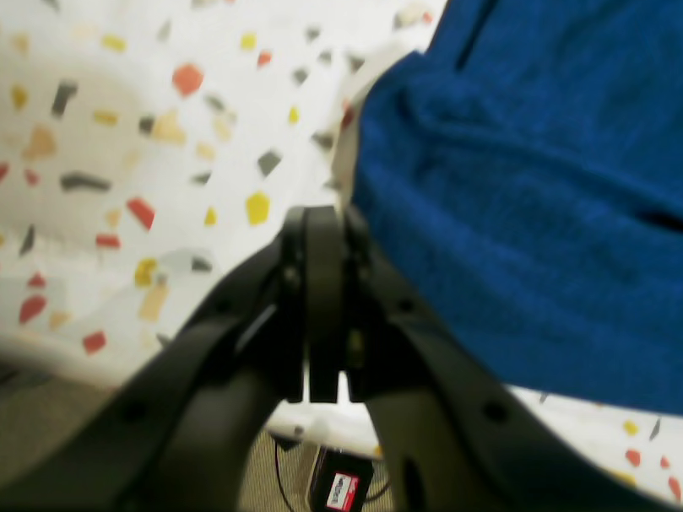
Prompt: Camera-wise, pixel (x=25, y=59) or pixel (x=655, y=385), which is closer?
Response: pixel (x=25, y=59)

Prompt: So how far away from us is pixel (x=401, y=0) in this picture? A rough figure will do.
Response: 198 mm

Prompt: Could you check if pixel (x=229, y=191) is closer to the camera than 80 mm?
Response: no

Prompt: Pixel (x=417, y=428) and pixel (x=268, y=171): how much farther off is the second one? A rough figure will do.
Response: 120 mm

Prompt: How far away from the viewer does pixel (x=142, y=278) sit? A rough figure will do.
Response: 190 mm

